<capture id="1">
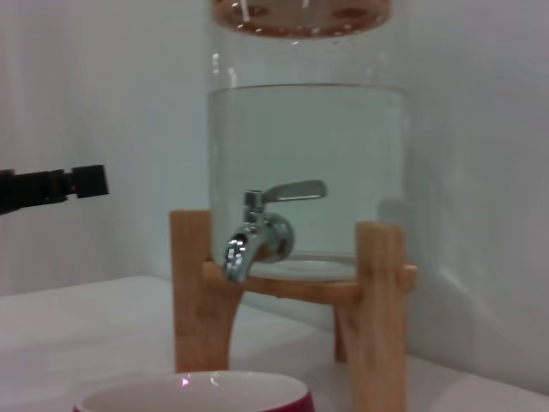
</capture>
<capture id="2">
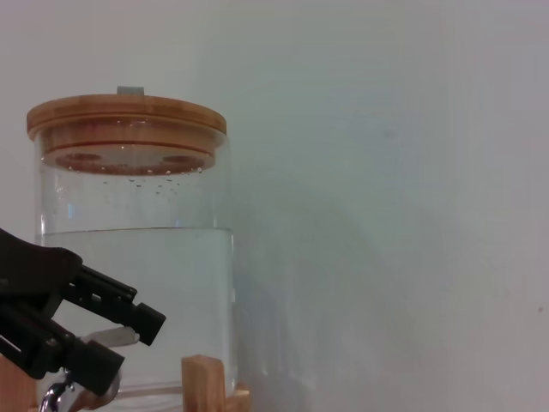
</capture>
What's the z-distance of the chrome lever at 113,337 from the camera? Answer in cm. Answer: 31.5 centimeters
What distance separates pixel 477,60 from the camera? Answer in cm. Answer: 41.7 centimeters
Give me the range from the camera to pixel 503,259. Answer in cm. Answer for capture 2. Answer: 39.9 centimeters
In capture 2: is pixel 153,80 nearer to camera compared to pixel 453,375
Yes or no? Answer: no
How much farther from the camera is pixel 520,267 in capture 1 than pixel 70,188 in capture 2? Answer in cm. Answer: 6.2 centimeters
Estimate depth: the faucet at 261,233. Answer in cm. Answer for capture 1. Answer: 32.1 centimeters
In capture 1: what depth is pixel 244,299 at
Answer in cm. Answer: 67.4 centimeters
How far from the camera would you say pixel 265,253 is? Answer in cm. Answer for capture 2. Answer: 51.4 centimeters
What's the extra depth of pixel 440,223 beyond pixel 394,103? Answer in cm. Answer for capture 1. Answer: 11.9 centimeters
